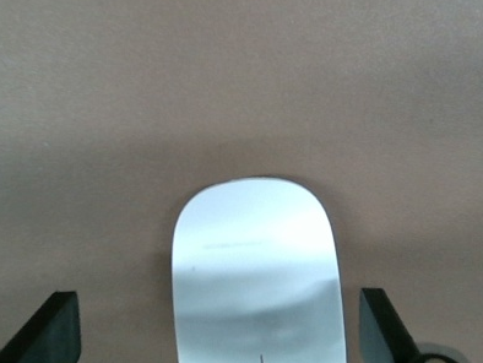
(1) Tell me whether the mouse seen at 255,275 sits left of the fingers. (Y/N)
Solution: N
